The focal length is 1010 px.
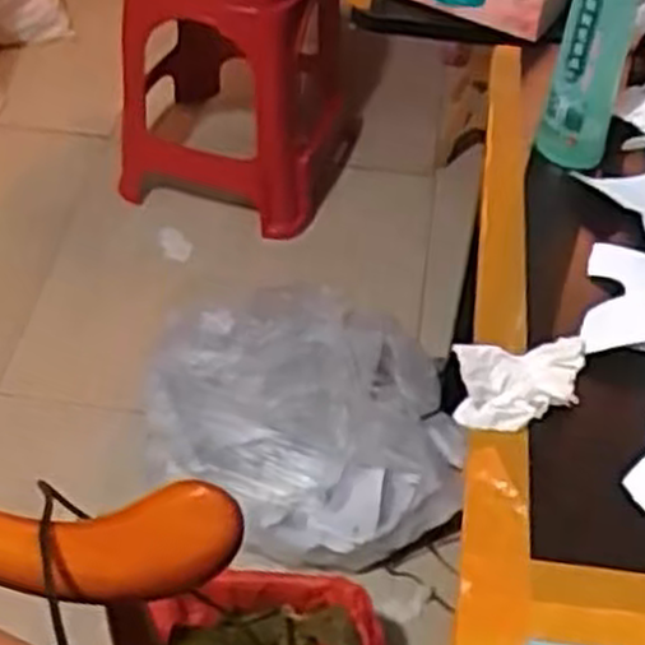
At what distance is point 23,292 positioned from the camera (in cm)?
151.2

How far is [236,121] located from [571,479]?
54.79 inches

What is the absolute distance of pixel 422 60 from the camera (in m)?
1.96

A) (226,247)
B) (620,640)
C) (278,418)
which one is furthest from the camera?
(226,247)

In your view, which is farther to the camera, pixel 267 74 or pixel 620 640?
pixel 267 74

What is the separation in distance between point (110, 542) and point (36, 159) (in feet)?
3.91

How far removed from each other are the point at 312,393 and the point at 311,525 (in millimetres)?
163

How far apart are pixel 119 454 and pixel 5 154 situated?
573 mm

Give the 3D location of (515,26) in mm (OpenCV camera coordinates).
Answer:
(150, -230, 783)

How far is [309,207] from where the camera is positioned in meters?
1.64

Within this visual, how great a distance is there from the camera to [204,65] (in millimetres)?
1732

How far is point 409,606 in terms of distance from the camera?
1.28 meters

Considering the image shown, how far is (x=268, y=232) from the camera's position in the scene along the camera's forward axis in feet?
5.35

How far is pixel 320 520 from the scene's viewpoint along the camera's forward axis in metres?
1.25

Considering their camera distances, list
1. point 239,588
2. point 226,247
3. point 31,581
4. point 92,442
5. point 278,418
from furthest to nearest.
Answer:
point 226,247
point 92,442
point 278,418
point 239,588
point 31,581

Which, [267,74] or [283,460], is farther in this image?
[267,74]

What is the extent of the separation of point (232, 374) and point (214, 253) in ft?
1.22

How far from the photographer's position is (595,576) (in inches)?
19.31

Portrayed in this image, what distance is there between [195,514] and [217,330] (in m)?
0.69

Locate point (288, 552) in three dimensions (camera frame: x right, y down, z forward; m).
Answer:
(-0.041, 0.283, 1.245)

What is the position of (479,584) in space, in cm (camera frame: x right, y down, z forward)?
(7.5, 12.5, 48.3)

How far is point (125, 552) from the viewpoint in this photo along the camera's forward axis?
57.0 centimetres

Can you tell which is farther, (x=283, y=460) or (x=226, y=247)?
(x=226, y=247)
